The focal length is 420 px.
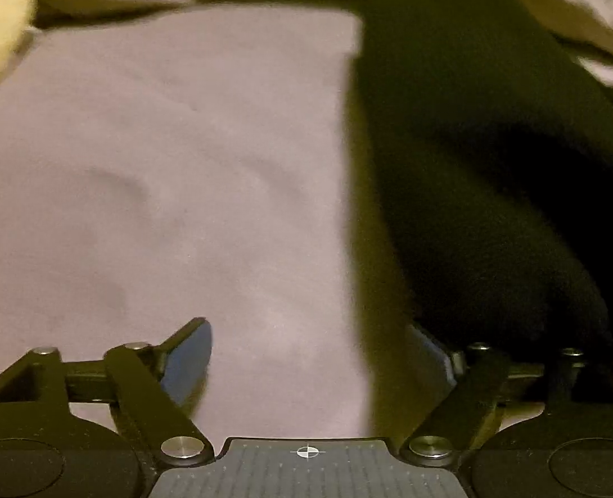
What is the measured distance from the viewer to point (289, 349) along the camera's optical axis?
7.10 inches

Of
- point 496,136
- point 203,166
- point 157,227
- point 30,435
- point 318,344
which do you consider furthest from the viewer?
point 203,166

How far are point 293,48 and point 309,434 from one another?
12.94 inches

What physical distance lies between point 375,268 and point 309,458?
15.2 cm

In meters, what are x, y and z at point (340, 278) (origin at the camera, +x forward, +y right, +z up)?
(0.205, 0.017, -0.014)

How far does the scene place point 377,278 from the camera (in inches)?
8.12

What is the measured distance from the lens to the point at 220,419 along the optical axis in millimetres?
159

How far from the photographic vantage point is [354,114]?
293 mm

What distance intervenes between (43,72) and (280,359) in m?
0.37

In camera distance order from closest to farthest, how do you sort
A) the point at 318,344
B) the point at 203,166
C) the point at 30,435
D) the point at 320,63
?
1. the point at 30,435
2. the point at 318,344
3. the point at 203,166
4. the point at 320,63

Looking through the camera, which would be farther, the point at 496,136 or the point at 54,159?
the point at 54,159

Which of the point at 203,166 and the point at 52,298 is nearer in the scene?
the point at 52,298

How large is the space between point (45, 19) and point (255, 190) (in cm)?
42.3

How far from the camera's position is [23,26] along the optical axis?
13.41 inches

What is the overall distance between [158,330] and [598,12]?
21.47 inches

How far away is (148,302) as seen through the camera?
0.19 m

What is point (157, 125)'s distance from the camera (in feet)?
0.91

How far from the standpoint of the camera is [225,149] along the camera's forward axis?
0.26m

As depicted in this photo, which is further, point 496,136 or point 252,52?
point 252,52

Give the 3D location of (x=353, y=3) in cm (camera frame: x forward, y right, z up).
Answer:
(44.5, 5.7, 29.6)

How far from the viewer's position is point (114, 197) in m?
0.23

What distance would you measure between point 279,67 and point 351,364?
26.0 cm

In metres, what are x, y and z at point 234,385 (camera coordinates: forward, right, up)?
(0.169, -0.030, -0.057)
